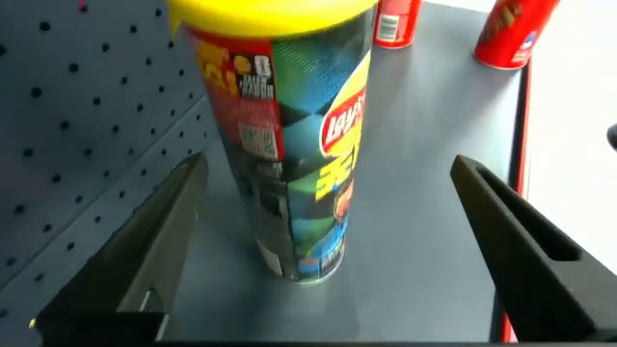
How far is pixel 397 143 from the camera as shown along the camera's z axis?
328 millimetres

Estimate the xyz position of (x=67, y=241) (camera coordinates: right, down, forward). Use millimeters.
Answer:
(-177, 46, 230)

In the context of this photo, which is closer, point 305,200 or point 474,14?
point 305,200

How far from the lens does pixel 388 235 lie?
0.26m

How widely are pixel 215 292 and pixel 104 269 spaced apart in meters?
0.18

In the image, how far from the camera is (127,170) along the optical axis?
0.842 feet

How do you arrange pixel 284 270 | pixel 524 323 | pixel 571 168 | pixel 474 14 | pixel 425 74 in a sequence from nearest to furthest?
pixel 524 323
pixel 284 270
pixel 571 168
pixel 425 74
pixel 474 14

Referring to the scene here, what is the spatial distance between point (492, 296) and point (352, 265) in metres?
0.10

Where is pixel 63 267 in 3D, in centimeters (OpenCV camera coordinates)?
(-18.2, 6.6, 23.3)

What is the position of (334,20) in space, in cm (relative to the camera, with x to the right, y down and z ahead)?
(0.7, -4.4, 8.8)

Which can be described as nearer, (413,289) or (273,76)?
(273,76)

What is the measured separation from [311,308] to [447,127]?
0.775ft

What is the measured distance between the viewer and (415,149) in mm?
320

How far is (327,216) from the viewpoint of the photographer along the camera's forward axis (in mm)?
169

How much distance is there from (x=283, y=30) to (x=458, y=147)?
28.0cm

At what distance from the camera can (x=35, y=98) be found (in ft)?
0.59

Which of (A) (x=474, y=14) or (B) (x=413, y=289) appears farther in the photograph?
(A) (x=474, y=14)

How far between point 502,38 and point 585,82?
0.13 metres

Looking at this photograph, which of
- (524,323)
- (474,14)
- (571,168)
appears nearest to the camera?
(524,323)

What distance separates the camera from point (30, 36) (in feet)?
0.55

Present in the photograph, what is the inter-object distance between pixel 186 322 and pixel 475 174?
21.7cm

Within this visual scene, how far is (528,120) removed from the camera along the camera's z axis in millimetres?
344

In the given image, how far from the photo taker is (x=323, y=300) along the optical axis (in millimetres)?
233
